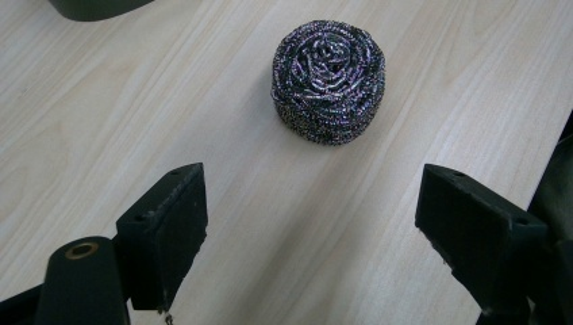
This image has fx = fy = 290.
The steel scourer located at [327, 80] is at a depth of 0.134 meters.
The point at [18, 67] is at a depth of 0.184 meters.
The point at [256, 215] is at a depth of 0.161 meters.
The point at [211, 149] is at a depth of 0.169 meters.
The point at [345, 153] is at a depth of 0.167 meters.
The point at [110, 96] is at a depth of 0.178 meters.
